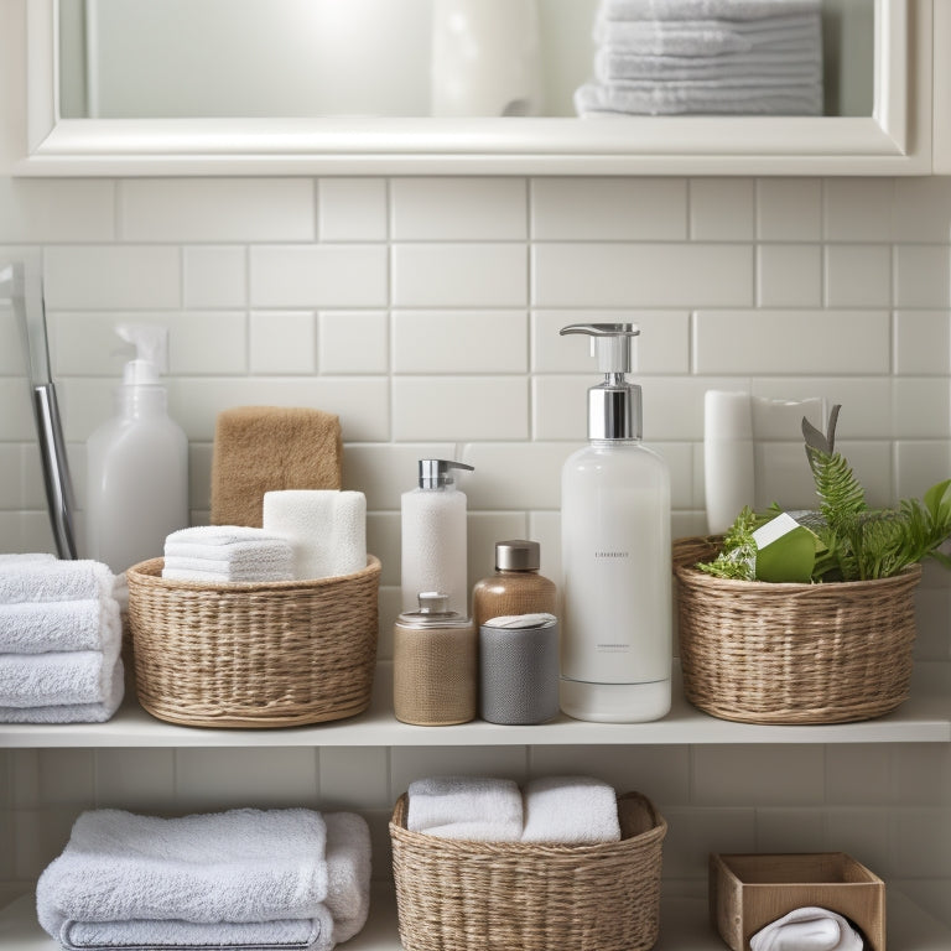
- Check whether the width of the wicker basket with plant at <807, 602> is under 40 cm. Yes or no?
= yes
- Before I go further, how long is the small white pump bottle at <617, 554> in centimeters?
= 25.1
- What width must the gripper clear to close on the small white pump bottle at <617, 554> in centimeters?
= 6.6
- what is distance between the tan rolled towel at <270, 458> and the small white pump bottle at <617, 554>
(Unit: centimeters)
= 24.8
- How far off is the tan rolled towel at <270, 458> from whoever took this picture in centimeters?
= 107.6
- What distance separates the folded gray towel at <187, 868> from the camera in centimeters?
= 99.4
